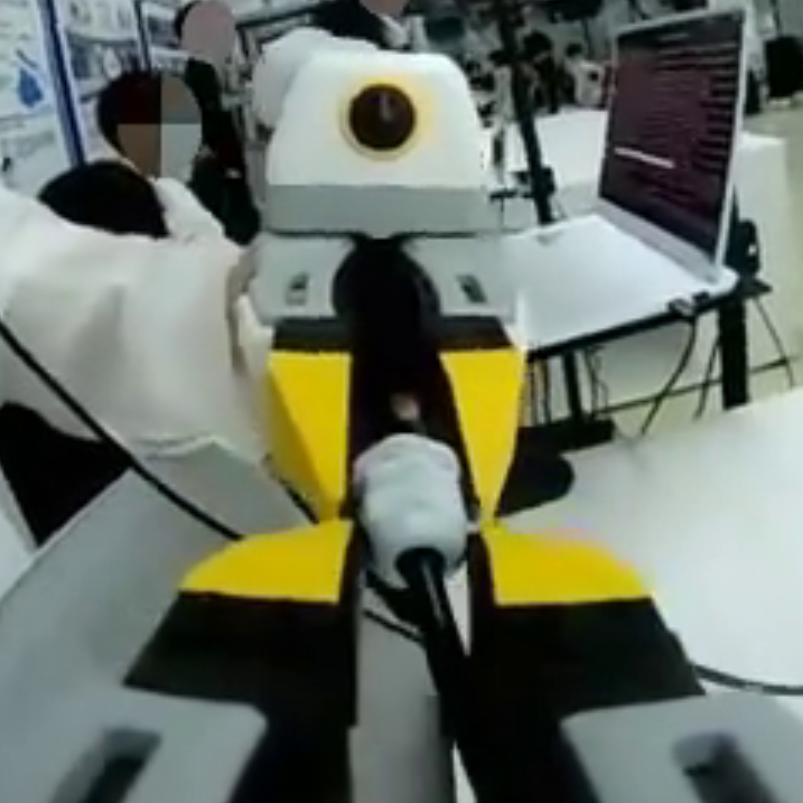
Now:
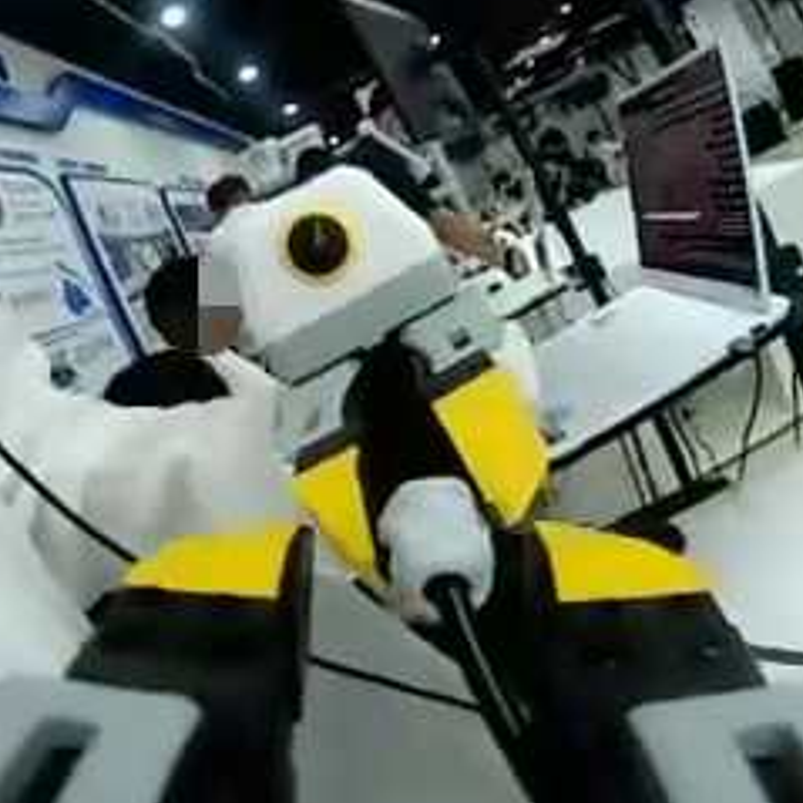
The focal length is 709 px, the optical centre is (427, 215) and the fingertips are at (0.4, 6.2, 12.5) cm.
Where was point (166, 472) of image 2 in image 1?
[100, 298]
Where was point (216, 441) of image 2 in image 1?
[161, 280]
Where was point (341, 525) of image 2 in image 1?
[305, 434]
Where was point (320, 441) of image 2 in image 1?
[305, 323]
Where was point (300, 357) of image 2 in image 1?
[300, 212]
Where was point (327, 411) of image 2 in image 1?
[314, 288]
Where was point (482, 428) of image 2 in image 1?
[482, 401]
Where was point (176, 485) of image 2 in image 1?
[107, 312]
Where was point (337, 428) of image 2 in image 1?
[326, 316]
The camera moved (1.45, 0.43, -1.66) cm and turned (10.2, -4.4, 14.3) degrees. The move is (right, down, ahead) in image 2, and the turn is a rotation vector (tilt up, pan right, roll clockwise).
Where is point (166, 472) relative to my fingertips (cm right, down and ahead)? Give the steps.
In image 1: (100, 298)
Lens distortion: too large to triangulate
Depth ~ 34.0 cm
Right of the camera ~ -13.8 cm
Down from the camera ~ 13.6 cm
From the fingertips = (right, down, depth) - fingertips = (-13.8, 13.6, 34.0) - (0.4, 6.2, 12.5) = (-14.2, 7.4, 21.5) cm
Between the fingers? no
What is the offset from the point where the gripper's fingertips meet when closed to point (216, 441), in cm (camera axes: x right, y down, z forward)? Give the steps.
In image 1: (161, 280)
Lens distortion: too large to triangulate
Depth ~ 35.4 cm
Right of the camera ~ -11.3 cm
Down from the camera ~ 12.1 cm
From the fingertips = (right, down, depth) - fingertips = (-11.3, 12.1, 35.4) - (0.4, 6.2, 12.5) = (-11.7, 5.9, 22.9) cm
Between the fingers? no
